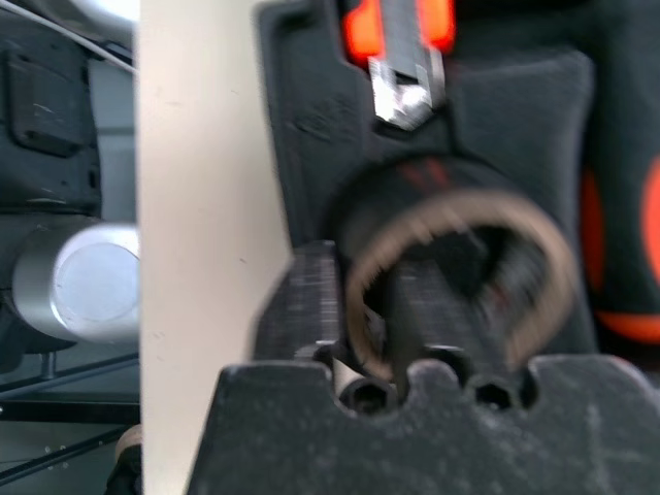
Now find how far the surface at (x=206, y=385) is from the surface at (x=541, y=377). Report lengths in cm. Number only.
12.0
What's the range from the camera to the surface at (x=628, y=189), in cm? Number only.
10.1
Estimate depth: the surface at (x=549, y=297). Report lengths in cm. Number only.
9.0
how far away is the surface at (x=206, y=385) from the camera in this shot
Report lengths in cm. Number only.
14.5
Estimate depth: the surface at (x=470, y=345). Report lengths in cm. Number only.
6.3
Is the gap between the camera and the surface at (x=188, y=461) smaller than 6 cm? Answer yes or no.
no
